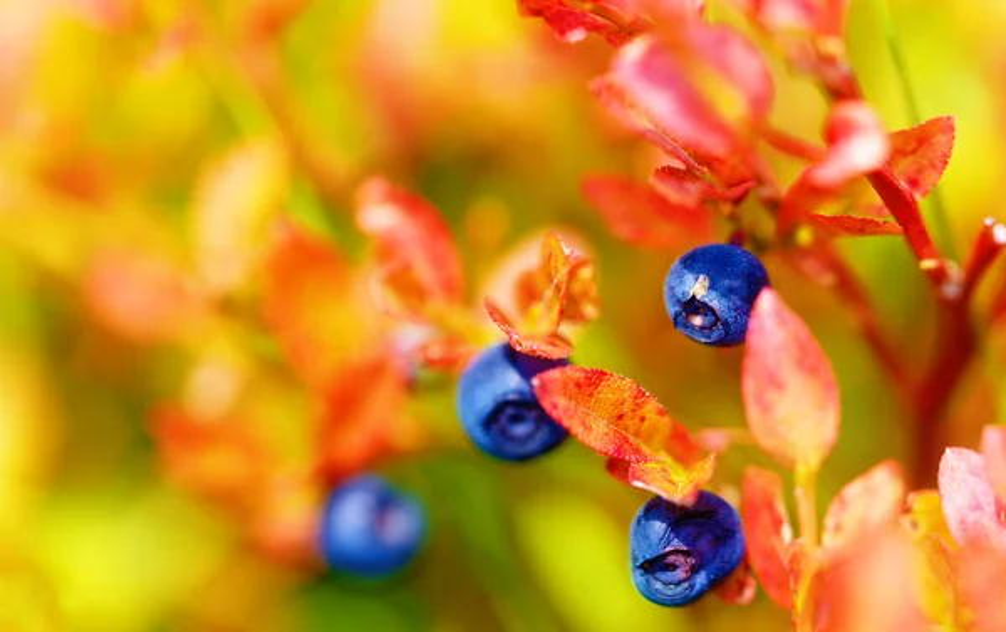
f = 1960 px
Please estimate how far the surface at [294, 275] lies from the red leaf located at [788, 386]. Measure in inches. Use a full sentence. The real-world distance between the surface at [294, 275] and the red leaf located at [788, 386] is approximately 2 inches.
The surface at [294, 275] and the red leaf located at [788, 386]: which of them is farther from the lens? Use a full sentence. Between the surface at [294, 275] and the red leaf located at [788, 386], the more distant from the lens is the surface at [294, 275].
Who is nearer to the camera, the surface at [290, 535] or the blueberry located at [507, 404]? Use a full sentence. Comparing the surface at [290, 535] and the blueberry located at [507, 404], the smaller distance from the camera belongs to the blueberry located at [507, 404].
